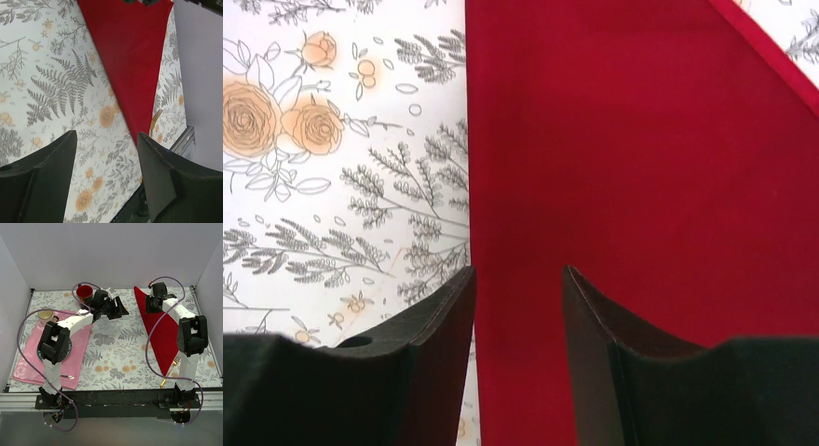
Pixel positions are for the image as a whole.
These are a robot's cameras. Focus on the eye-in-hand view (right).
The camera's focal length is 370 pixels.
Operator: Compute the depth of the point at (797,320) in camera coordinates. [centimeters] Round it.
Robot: Depth: 19 centimeters.
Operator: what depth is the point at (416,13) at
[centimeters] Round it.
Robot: About 18 centimeters from the camera.
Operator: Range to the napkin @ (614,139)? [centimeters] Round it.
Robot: Maybe 18 centimeters.
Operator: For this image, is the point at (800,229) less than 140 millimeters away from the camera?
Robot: No.
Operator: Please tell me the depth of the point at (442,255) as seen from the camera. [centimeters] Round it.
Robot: 20 centimeters from the camera.
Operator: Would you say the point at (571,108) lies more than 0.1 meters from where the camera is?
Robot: Yes.
